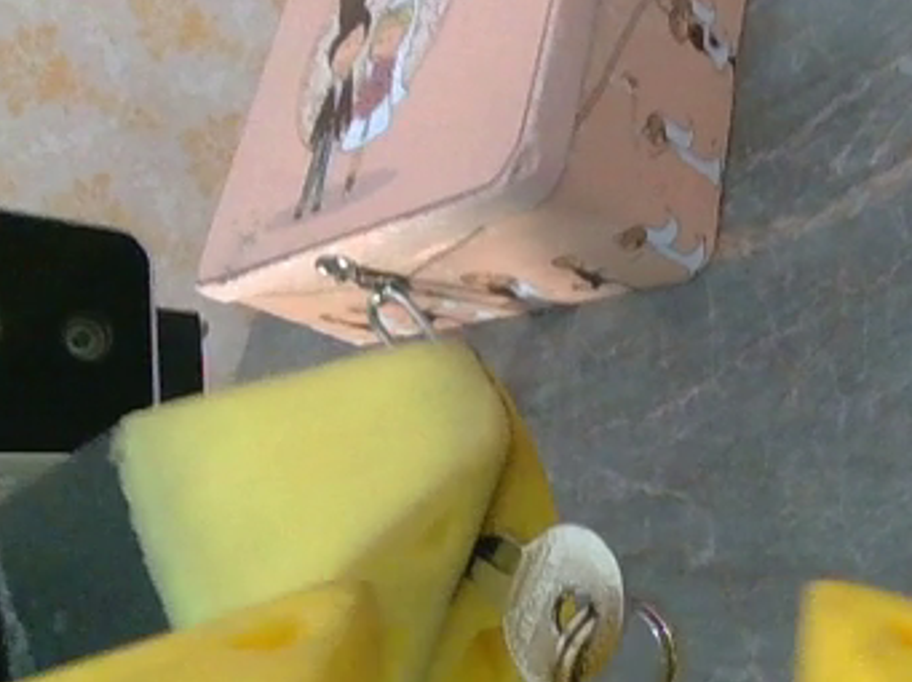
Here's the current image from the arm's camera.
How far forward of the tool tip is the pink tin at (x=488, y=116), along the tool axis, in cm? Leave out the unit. 24.4
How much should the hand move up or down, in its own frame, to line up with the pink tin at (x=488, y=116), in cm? 3.6 down
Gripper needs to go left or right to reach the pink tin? left
